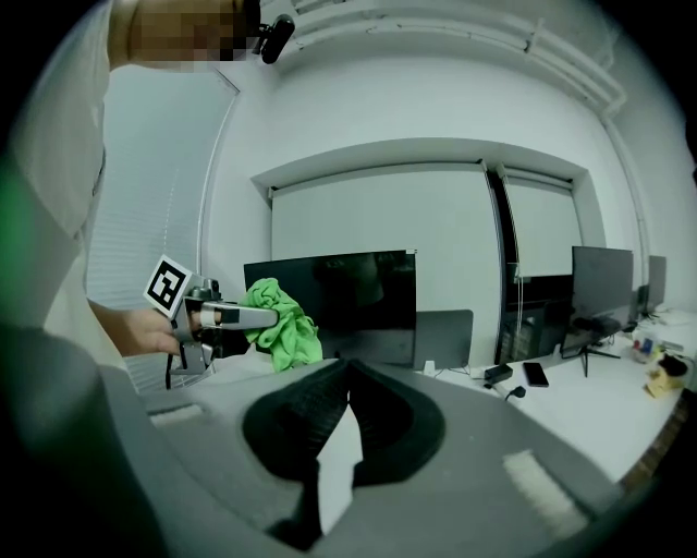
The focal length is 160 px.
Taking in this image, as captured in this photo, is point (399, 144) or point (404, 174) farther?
point (404, 174)

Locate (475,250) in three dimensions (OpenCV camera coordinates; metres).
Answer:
(0.614, -0.141, 0.683)

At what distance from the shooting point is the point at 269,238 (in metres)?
1.03

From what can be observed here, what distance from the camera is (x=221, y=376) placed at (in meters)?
0.53

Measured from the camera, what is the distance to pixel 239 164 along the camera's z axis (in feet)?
2.37

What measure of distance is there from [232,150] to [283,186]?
38.6 cm

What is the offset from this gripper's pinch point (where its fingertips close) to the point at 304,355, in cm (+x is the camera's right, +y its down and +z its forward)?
(-6.0, 6.1, 11.9)

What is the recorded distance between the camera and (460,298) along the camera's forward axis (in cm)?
70.6

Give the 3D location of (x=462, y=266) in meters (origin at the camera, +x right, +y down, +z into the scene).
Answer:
(0.543, -0.060, 0.702)

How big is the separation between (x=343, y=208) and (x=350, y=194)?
87mm

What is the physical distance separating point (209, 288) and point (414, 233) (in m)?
0.80

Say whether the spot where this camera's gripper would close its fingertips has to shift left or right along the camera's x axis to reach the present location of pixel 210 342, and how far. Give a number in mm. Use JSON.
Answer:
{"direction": "left", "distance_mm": 193}

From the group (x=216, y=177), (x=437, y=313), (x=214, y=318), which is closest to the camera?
(x=214, y=318)

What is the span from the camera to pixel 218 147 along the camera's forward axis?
1.917 feet

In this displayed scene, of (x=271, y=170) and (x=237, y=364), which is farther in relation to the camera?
(x=271, y=170)

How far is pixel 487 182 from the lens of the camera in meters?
0.65

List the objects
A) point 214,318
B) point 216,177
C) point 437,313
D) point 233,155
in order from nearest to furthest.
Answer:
point 214,318 → point 437,313 → point 216,177 → point 233,155

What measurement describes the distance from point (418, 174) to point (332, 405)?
0.98 m

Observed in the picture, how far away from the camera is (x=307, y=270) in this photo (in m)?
0.52

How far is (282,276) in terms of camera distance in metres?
0.54

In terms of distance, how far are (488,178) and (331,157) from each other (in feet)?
2.83

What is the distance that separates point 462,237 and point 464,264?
0.439ft

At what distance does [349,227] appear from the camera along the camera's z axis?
0.83m

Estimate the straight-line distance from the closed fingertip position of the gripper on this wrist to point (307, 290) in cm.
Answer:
43.6

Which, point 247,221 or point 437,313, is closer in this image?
point 437,313

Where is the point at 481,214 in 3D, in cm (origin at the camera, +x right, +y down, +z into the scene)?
(66.8, -32.7, 66.7)

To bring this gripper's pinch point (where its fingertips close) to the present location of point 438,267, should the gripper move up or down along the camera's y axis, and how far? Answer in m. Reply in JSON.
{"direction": "up", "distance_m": 0.107}
